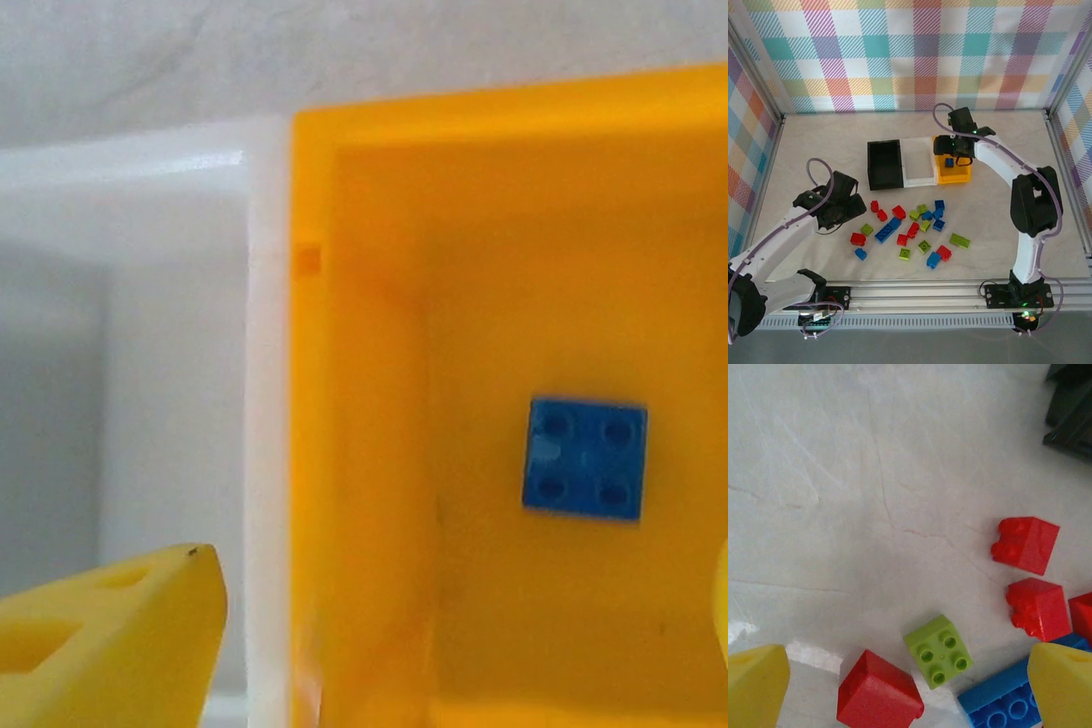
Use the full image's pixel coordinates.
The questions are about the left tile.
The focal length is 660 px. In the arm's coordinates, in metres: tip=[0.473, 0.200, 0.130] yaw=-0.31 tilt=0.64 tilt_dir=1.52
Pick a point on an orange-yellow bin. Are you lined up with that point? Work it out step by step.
Orange-yellow bin: pixel (365, 426)
Going straight down, the gripper lands at: (525, 509)
Gap right in the image ~ -0.033 m
Gap up in the image ~ 0.022 m
Image right, in the arm's axes = (cos(yaw), sin(yaw)) = (cos(-0.31), sin(-0.31)) = (0.952, -0.305)
Image up, in the arm's axes = (-sin(yaw), cos(yaw)) = (0.305, 0.952)
Move = gap right * image right + gap up * image up = -0.033 * (0.952, -0.305) + 0.022 * (0.305, 0.952) = (-0.025, 0.031) m
Goal = tip + move = (0.473, 0.200) + (-0.025, 0.031) = (0.448, 0.231) m
Length of the move = sqrt((-0.025)**2 + 0.031**2) = 0.040 m
Lined up (within 0.02 m)? 0.040 >= 0.02, so no
